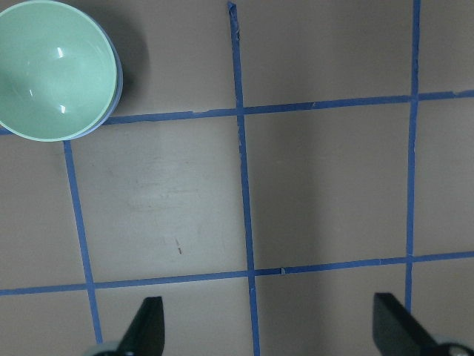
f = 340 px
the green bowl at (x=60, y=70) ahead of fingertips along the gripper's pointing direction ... 11.5 in
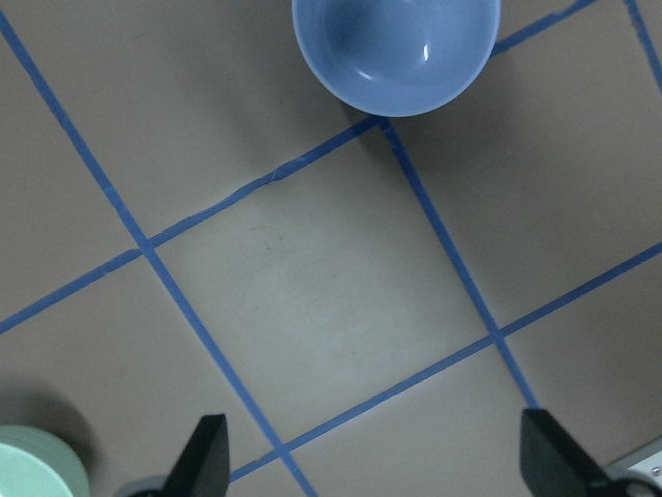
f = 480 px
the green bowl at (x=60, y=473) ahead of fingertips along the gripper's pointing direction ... 8.6 in
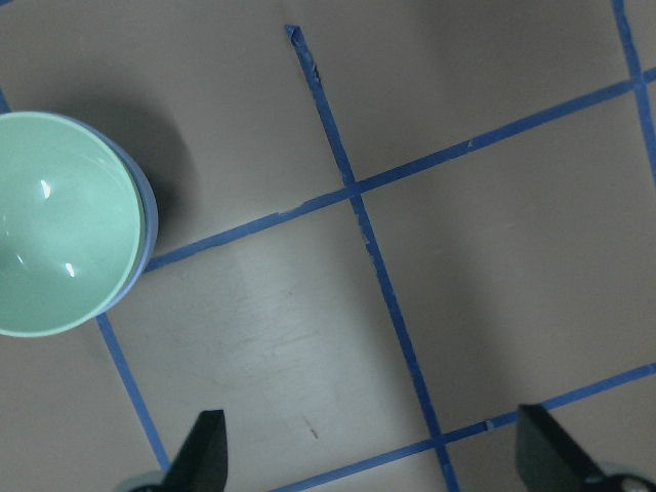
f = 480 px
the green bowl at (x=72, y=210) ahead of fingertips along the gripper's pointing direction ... 8.9 in
